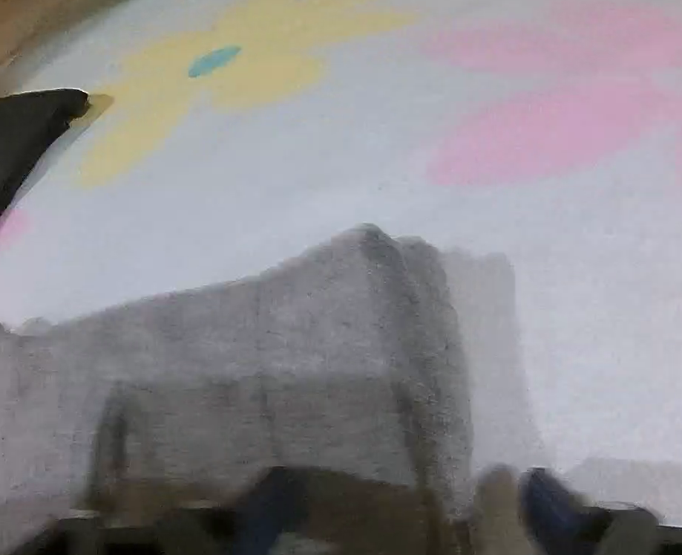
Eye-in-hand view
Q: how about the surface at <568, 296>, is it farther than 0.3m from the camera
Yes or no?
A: no
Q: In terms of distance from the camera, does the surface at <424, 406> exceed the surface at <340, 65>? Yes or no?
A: no
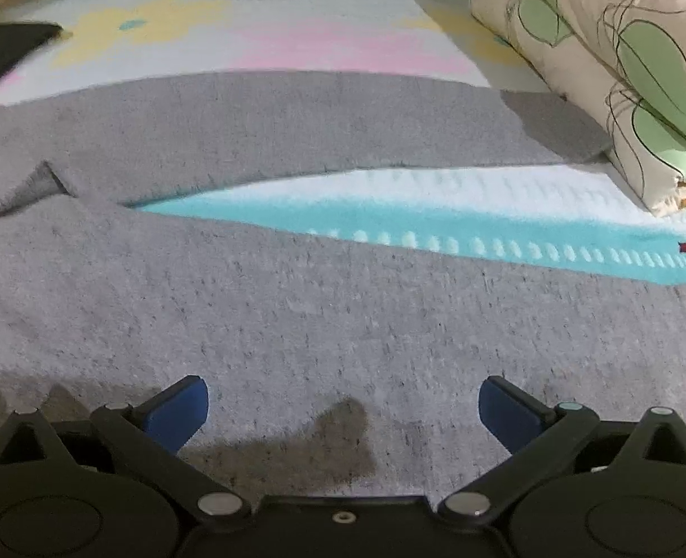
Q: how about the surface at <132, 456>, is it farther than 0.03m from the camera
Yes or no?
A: yes
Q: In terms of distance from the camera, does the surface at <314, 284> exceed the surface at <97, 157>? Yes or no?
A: no
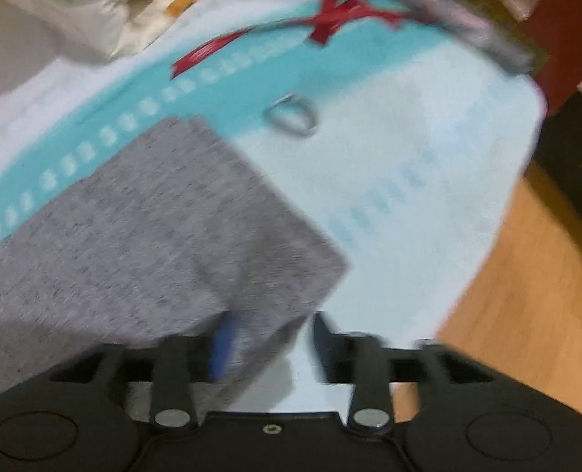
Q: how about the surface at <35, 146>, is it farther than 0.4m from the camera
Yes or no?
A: no
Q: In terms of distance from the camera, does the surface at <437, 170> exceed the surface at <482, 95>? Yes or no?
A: no
